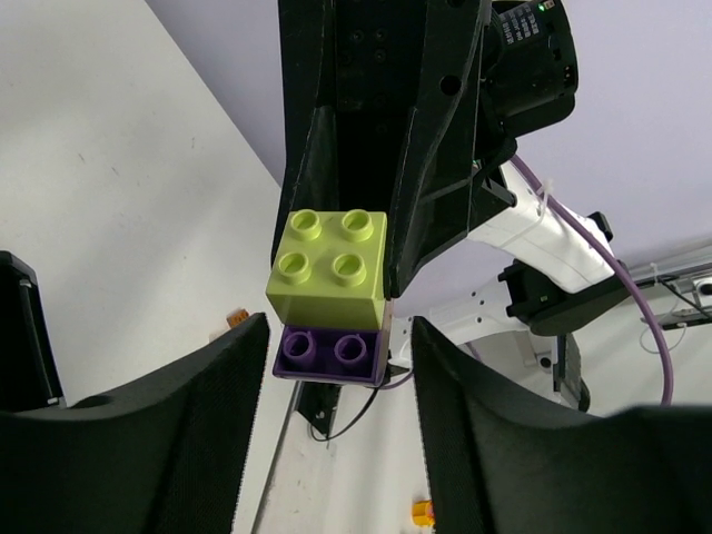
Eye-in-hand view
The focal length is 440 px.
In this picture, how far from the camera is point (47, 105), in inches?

Around 17.0 inches

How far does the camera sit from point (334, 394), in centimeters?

Around 73.8 centimeters

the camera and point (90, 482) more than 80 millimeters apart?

No

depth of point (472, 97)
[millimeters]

Around 170 millimeters

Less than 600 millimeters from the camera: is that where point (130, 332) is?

Yes

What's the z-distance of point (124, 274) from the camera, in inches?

Around 17.8 inches

